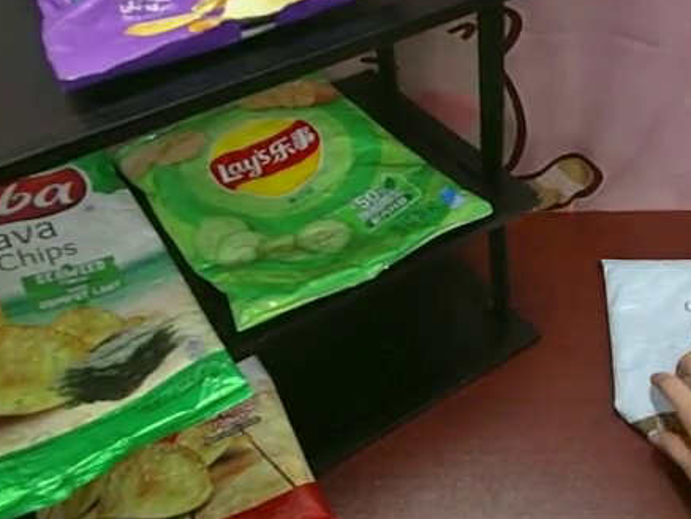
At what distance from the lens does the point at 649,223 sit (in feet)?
2.399

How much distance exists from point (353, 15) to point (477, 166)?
0.700 ft

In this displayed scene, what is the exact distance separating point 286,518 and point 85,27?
1.201ft

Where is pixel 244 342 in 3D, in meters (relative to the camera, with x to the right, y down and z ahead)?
(-0.055, 0.051, 0.449)

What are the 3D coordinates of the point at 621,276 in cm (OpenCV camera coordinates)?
(24.8, 1.8, 64.6)

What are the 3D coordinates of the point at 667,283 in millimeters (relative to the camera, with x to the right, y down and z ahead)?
(284, 26, 625)

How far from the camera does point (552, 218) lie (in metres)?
0.758

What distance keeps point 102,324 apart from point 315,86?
249 mm

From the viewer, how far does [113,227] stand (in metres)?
0.513

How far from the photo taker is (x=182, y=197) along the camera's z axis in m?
0.512

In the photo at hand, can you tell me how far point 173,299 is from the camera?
464 mm

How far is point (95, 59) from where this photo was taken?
0.316 m

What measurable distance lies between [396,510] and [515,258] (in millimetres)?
285

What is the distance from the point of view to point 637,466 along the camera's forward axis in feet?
1.762

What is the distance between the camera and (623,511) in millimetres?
521

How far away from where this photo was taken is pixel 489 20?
0.423 m

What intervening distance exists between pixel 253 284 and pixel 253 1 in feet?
0.587

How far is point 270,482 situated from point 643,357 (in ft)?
0.988
